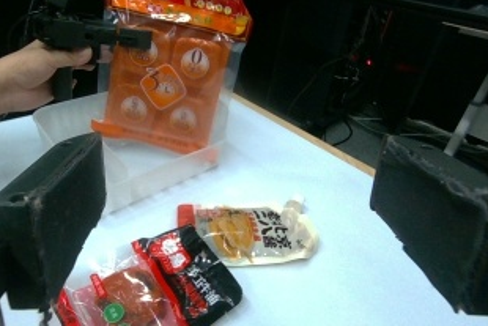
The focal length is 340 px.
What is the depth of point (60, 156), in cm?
7.9
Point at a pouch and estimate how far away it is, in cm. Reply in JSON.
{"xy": [257, 235], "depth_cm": 38.5}
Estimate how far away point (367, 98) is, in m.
2.12
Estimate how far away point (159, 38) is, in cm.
43.6
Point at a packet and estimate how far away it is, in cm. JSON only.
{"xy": [153, 277], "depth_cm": 32.5}
